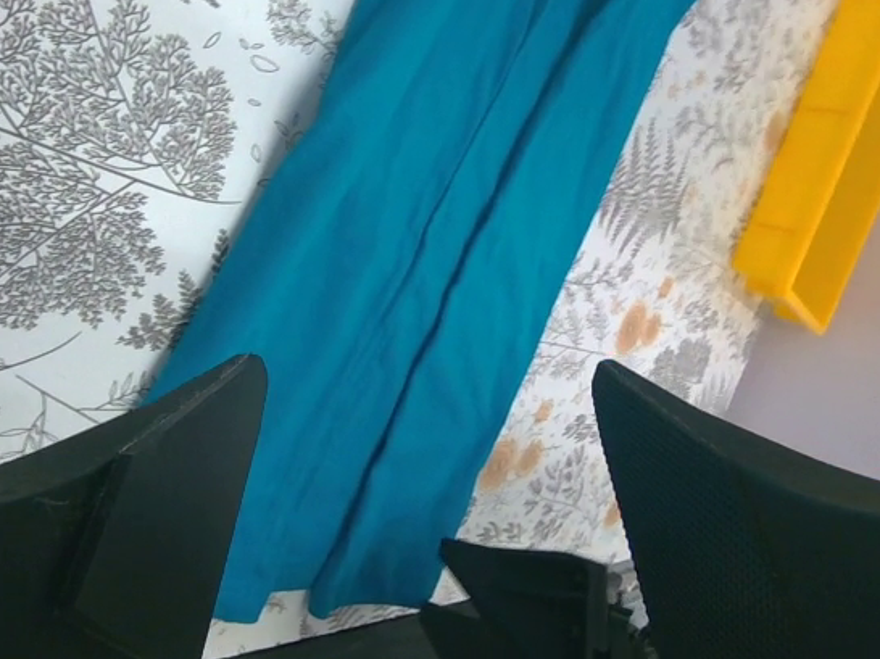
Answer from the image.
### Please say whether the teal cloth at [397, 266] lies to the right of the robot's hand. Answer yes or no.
No.

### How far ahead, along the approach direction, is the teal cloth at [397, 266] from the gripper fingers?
Approx. 0.120 m.

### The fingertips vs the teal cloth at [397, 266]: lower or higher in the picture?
Lower.

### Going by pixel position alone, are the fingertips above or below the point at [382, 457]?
Above.

